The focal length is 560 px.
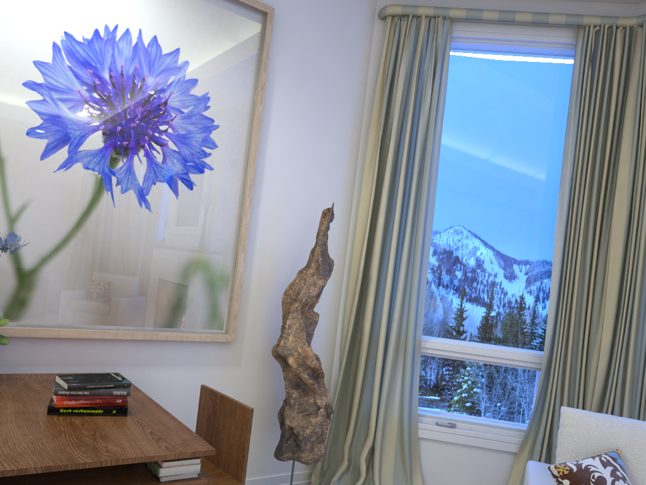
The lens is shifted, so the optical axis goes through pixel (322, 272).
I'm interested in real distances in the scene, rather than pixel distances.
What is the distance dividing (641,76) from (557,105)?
36cm

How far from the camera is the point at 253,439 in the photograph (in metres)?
2.56

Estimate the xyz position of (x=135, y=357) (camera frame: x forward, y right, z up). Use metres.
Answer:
(2.22, -0.75, -0.34)

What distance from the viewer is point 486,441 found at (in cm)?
267

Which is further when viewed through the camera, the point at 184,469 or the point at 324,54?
the point at 324,54

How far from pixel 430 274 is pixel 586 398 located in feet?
2.98

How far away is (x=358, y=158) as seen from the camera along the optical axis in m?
2.79

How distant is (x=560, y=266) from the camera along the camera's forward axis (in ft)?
8.52

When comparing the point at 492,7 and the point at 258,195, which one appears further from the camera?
the point at 492,7

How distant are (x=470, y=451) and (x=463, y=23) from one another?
207cm

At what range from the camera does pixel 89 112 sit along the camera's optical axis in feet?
6.71

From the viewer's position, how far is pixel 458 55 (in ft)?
9.18

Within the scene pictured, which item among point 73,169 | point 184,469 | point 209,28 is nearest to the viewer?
point 184,469

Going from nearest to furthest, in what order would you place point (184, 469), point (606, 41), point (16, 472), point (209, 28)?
point (16, 472) → point (184, 469) → point (209, 28) → point (606, 41)

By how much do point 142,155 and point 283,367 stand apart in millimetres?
1058

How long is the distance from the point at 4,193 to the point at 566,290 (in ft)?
7.71

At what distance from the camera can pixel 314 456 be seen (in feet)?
7.79

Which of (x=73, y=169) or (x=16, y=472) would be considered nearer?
(x=16, y=472)

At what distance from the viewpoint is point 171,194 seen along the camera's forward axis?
2.25 m

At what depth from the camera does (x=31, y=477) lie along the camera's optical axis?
132cm

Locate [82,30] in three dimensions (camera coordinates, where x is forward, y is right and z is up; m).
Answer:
(2.01, -0.86, 0.87)

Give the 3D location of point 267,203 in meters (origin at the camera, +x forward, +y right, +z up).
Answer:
(2.51, -0.25, 0.31)

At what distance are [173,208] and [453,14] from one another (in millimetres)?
1605
